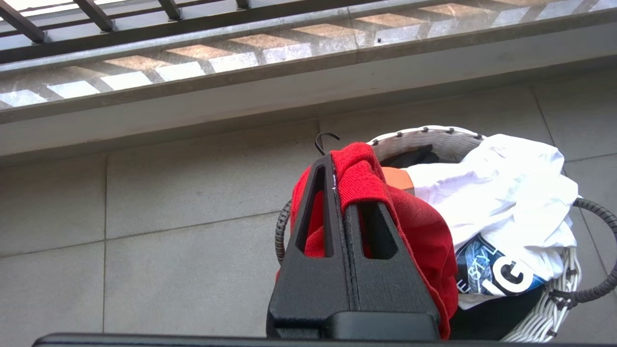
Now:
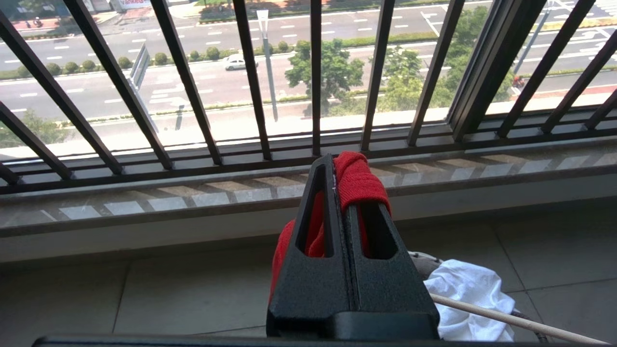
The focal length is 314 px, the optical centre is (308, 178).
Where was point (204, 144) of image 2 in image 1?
out of view
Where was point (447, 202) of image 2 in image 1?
[485, 59]
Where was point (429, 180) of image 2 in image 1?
[469, 27]
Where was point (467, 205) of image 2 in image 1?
[509, 62]
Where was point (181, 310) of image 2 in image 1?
[174, 202]
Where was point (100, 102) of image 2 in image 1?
out of view
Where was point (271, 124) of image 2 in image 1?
out of view
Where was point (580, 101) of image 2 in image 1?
out of view
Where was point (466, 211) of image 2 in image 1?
[505, 71]
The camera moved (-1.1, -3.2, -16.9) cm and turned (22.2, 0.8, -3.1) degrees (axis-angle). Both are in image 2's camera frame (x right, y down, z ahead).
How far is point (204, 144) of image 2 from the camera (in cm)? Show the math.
Match in image 1: out of view, so can't triangulate
Depth ≈ 84.6 cm
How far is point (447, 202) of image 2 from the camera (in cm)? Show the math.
Match in image 1: (485, 59)
Lens distortion: small
Corrected for the turn = (485, 59) rotated by (-22.2, -0.8, 3.1) degrees = (472, 195)
Parallax in x = 472 − 447 = 25 px
Pixels from centre = 472 − 308 = 164 px
Depth = (focal length × move right − pixels from centre × move ahead) / parallax = (314 × (-1.1) − 164 × (-16.9)) / 25 = (-345.4 − (-2771.6)) / 25 = 2426.2 / 25 = 97.0 cm
